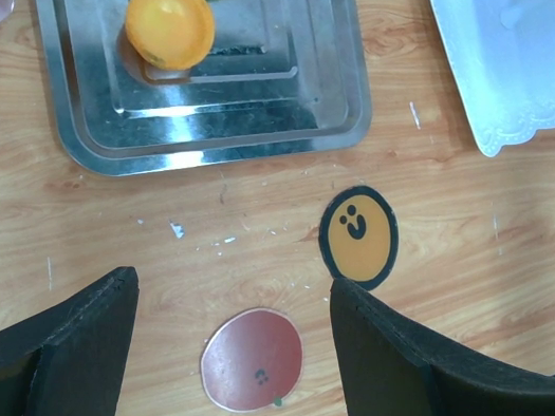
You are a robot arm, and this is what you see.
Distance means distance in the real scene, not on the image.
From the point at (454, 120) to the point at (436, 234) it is 11.5 centimeters.
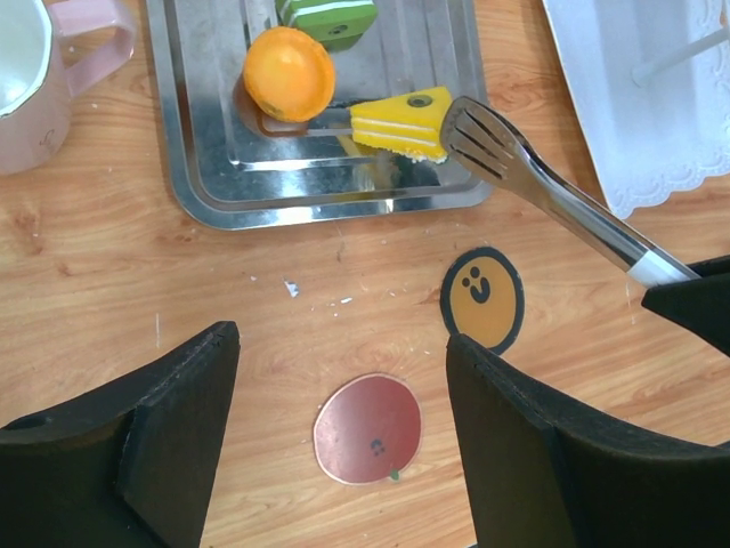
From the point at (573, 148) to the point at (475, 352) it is 40.3 centimeters.
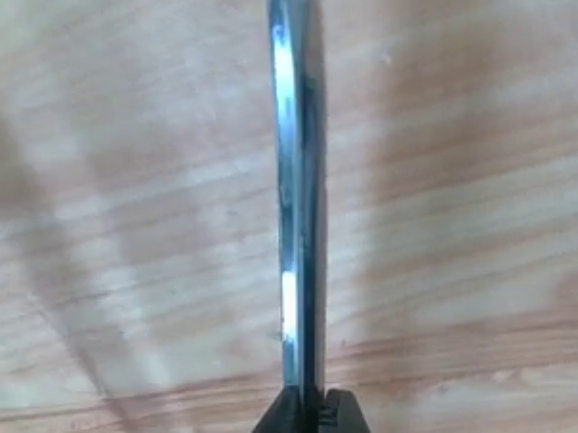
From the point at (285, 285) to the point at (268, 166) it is 2.7 centimeters.
